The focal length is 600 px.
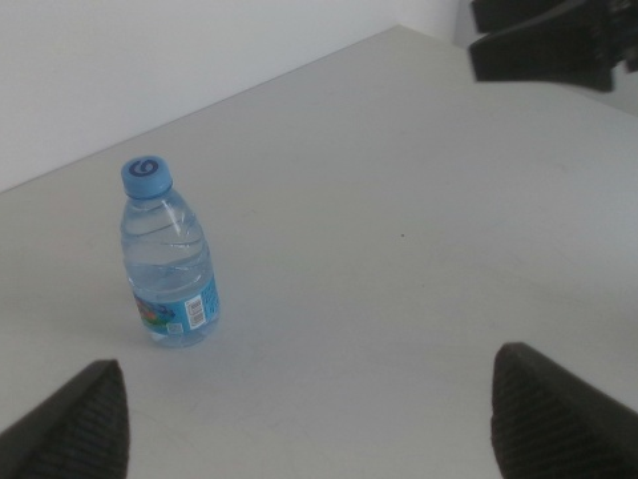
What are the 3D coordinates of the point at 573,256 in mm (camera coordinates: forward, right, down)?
(553, 230, 15)

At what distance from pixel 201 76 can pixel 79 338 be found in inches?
15.05

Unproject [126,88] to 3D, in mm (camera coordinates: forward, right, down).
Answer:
(688, -221, -173)

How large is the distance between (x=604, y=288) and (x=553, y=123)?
0.878 feet

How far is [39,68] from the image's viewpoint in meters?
0.611

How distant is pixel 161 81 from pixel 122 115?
0.061m

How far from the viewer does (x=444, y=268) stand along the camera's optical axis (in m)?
0.547

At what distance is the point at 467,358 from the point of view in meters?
0.474

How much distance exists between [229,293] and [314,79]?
406mm

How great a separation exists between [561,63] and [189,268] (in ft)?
0.906

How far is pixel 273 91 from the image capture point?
807 mm

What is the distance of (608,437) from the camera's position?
0.082m

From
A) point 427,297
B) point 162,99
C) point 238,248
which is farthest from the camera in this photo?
point 162,99

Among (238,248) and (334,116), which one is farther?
(334,116)

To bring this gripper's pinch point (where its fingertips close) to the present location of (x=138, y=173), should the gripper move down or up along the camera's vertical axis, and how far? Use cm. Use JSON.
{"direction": "up", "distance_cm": 7.3}

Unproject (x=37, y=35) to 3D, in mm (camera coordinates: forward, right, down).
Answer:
(593, -279, -202)

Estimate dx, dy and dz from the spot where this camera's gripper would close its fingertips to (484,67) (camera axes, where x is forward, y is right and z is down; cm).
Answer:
(20.2, 8.6, -12.0)

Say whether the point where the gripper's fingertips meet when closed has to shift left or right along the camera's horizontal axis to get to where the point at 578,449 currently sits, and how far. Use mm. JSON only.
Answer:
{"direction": "right", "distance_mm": 37}

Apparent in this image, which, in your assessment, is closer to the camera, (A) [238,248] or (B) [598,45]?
(B) [598,45]

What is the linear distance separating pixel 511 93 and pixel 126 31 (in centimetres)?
47.1

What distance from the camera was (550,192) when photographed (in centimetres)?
62.4

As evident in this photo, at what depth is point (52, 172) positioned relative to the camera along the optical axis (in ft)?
2.243

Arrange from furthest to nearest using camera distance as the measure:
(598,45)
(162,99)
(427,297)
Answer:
1. (162,99)
2. (427,297)
3. (598,45)

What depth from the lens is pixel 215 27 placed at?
0.728 m

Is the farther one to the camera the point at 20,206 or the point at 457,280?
the point at 20,206

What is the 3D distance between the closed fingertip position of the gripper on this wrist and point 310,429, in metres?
0.331

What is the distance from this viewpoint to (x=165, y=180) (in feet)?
1.323
